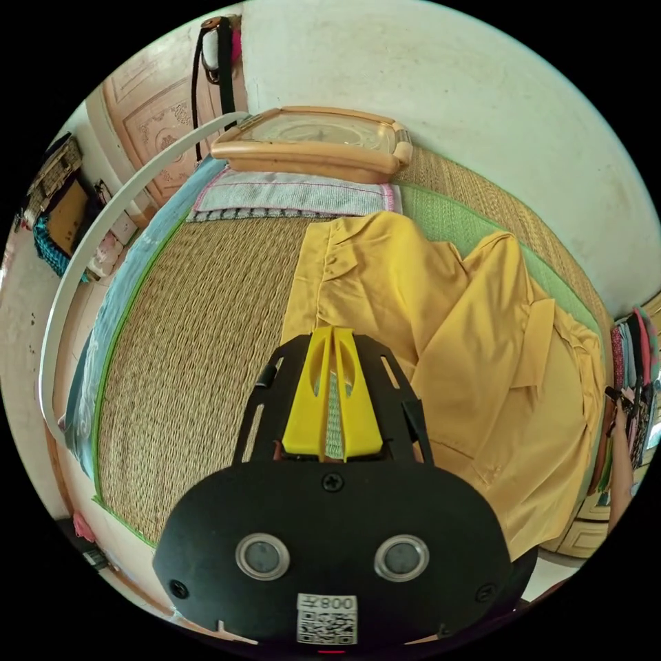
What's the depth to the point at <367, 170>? 228 millimeters.
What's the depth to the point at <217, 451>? 159 millimeters.
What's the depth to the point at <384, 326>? 194 millimeters.
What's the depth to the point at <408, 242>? 206 millimeters.
